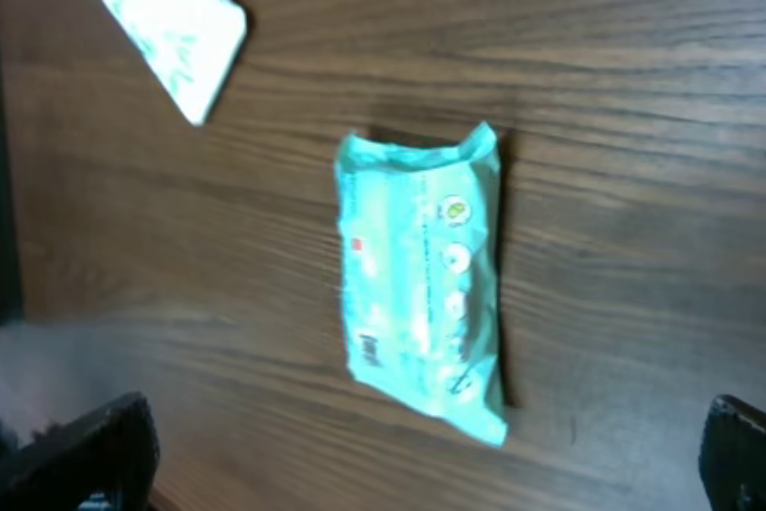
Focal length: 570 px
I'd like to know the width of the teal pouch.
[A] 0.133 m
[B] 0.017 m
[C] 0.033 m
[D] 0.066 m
[D] 0.066 m
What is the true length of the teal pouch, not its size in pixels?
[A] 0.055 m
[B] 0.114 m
[B] 0.114 m
